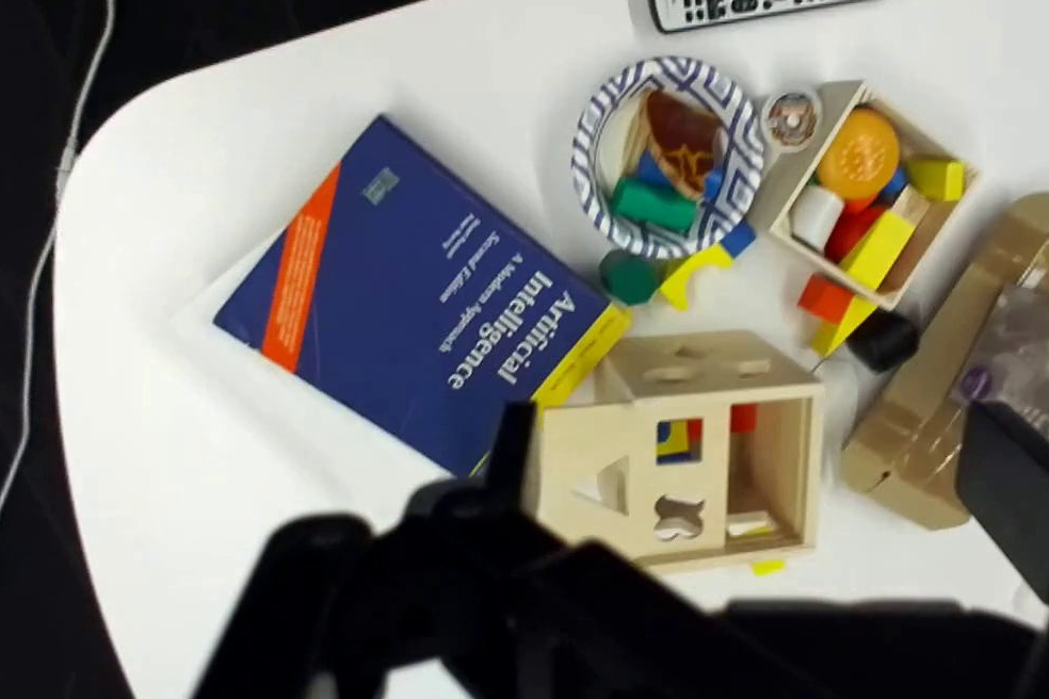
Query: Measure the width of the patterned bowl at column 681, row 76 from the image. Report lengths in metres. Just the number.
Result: 0.149
